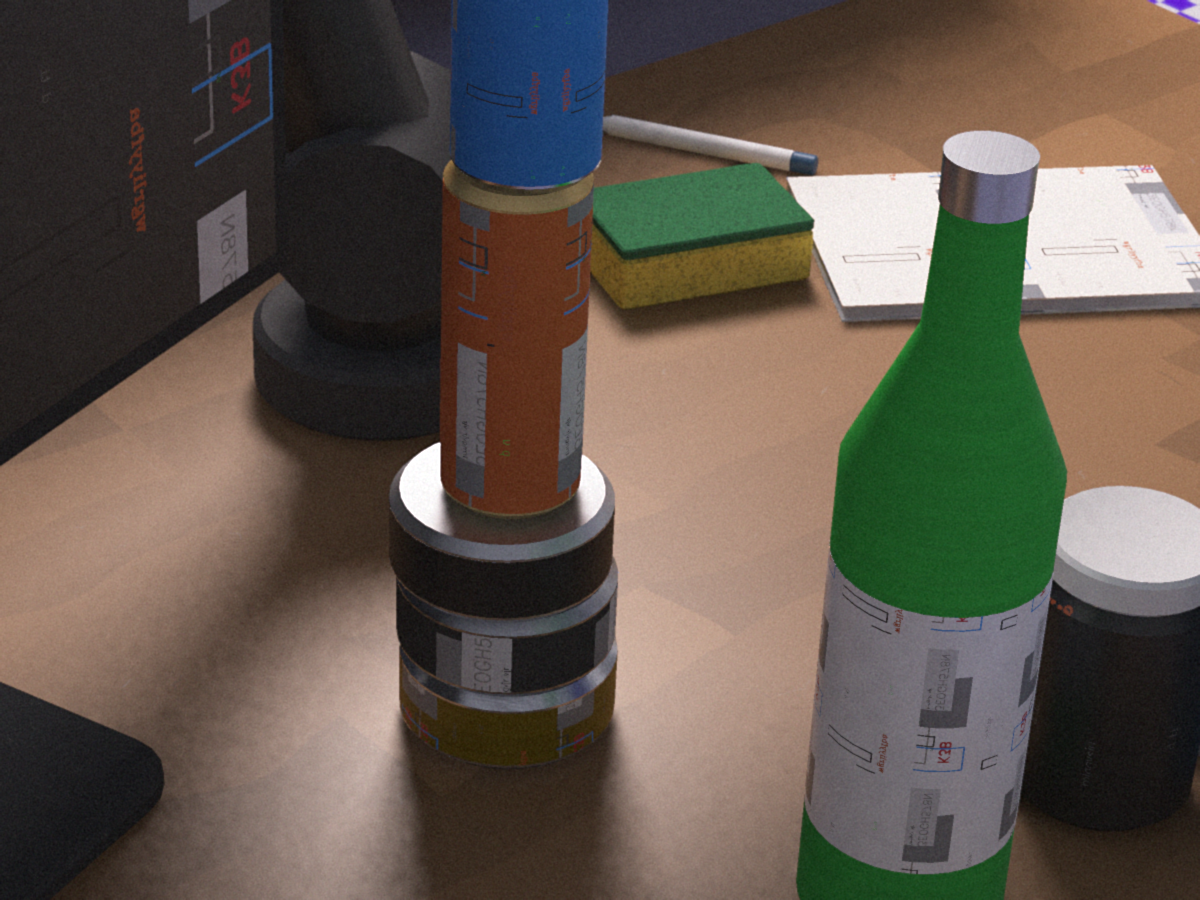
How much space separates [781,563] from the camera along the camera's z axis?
123.6 centimetres

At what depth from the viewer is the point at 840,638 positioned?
3.211 feet

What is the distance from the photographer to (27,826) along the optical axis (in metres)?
1.057

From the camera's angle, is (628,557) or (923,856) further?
(628,557)

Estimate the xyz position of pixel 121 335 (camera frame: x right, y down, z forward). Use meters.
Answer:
(-0.184, -0.044, 1.112)

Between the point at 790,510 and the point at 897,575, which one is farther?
the point at 790,510

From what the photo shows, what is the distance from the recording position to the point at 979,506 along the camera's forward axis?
92.9 centimetres

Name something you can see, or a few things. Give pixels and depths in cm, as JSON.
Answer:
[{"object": "pen", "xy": [711, 144], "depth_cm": 155.1}]

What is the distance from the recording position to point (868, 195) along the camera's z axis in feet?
4.943

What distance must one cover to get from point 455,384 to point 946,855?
241mm

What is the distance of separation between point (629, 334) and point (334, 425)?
17.0 cm

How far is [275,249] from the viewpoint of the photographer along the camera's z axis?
3.911 feet

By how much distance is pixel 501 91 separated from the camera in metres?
0.973

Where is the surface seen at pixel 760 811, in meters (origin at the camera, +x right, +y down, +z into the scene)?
(0.061, 0.137, 1.096)

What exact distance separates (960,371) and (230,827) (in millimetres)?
339

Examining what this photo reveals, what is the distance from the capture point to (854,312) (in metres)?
1.412

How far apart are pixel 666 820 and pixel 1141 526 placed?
20.8 cm

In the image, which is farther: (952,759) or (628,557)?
(628,557)
